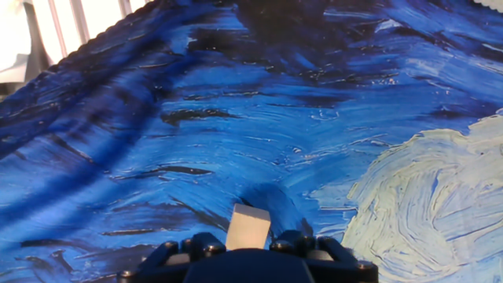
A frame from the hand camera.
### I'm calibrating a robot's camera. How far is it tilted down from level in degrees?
85

